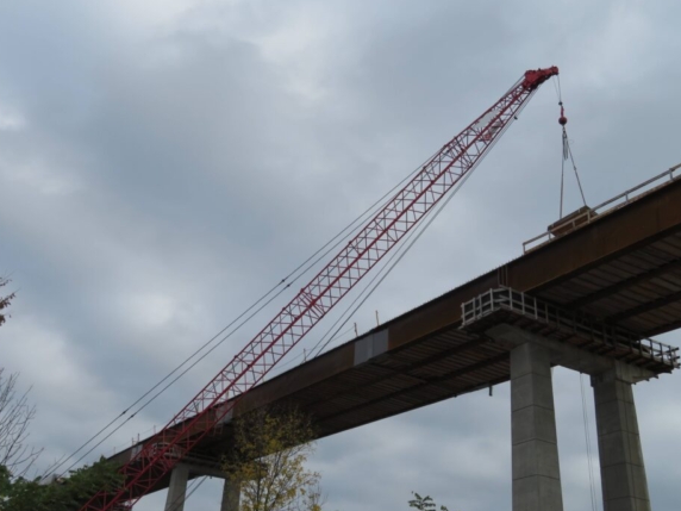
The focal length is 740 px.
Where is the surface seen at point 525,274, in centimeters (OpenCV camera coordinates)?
(923, 95, 3697)

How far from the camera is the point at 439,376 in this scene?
4871 centimetres

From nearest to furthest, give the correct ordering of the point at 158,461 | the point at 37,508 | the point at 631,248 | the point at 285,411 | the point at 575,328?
1. the point at 37,508
2. the point at 631,248
3. the point at 575,328
4. the point at 285,411
5. the point at 158,461

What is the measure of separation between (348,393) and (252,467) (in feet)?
32.8

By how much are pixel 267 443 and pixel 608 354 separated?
21.6m

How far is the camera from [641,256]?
1306 inches

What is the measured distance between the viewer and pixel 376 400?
178 feet

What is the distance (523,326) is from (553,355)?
3127 mm

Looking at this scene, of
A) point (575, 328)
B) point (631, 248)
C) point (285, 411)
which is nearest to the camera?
point (631, 248)

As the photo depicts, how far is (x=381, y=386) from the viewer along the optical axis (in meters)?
51.1

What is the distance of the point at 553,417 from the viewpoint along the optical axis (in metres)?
36.3

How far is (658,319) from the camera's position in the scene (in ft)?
130

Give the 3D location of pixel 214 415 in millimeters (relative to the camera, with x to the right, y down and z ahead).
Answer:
(-11244, 14272, 66325)

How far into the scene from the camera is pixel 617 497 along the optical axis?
125 ft

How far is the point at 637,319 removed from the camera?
39.9m

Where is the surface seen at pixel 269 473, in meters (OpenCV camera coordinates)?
(-4.30, 13.20, 44.99)

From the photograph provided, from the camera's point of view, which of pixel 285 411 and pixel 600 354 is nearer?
pixel 600 354

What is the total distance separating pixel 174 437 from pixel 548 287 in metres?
44.6

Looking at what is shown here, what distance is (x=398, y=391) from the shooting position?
51.7m

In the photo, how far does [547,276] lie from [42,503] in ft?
78.1

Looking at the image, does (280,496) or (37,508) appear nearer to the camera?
(37,508)

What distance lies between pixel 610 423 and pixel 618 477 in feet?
9.51

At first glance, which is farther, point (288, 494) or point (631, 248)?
point (288, 494)
